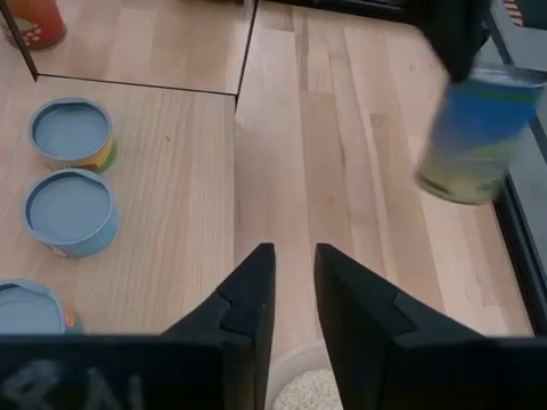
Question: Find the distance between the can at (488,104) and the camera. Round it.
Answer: 26 cm

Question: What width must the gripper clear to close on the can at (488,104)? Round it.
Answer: 6 cm

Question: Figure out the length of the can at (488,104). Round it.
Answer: 11 cm

